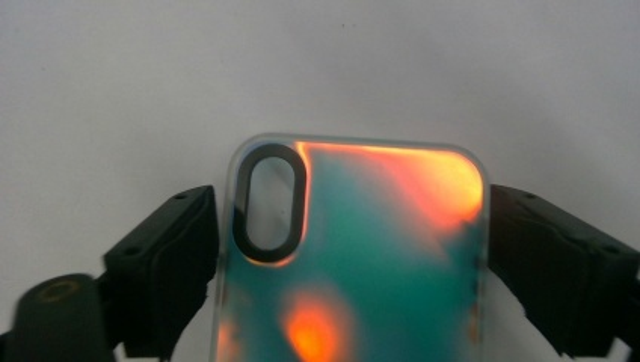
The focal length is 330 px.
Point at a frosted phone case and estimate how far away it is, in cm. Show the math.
Pixel: (361, 293)
Opposite edges: (226, 247), (483, 260)
Span in pixels = sqrt((483 - 226)^2 + (260 - 247)^2) = 257 px
True span ≈ 6.8 cm
Depth = focal length * true span / span in pixels = 330 * 6.8 / 257 = 8.7 cm
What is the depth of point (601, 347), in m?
0.061
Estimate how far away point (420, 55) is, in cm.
10.9
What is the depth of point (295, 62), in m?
0.111
